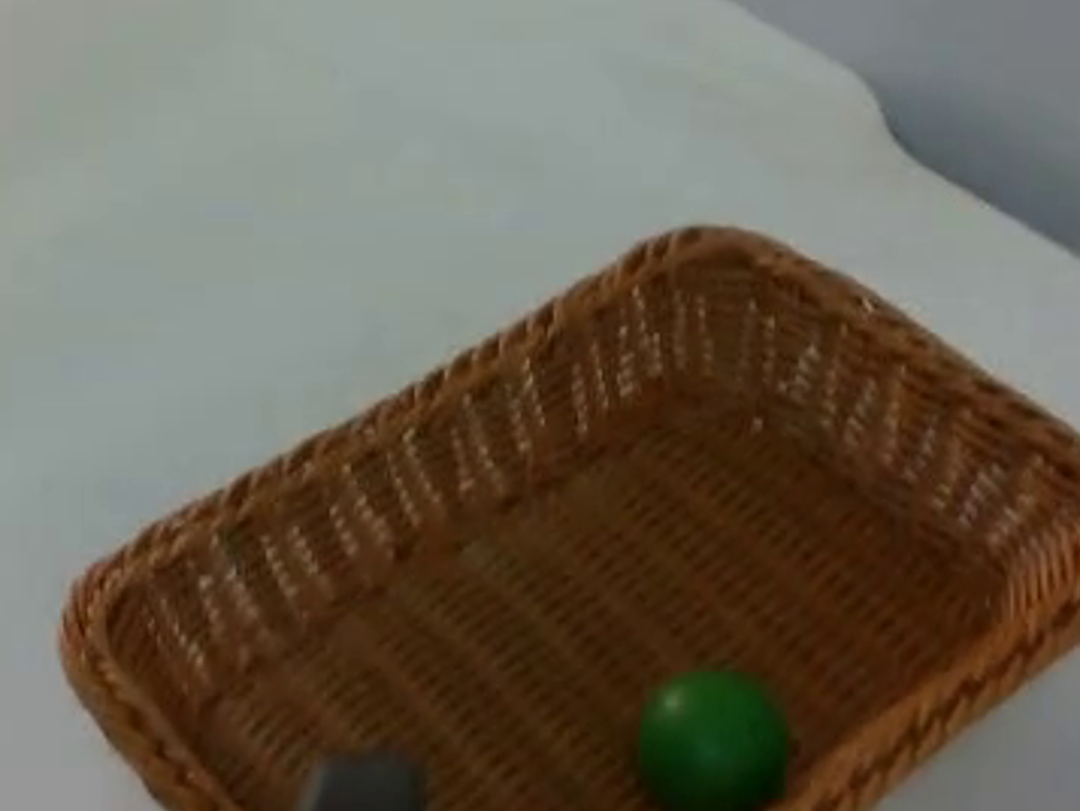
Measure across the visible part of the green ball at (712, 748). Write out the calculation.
Actual size ≈ 4.3 cm
Opposite edges: (639, 748), (791, 748)
Apparent size = 791 - 639 = 152 px
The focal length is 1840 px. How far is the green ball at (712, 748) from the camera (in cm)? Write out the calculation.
Distance from the camera = focal length · actual size / apparent size = 1840 · 4.3 / 152 = 52.1 cm
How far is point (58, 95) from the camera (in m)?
0.794
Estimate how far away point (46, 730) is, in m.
0.580
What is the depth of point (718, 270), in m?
0.655
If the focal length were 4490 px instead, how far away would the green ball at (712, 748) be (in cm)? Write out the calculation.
Distance from the camera = focal length · actual size / apparent size = 4490 · 4.3 / 152 = 127.0 cm
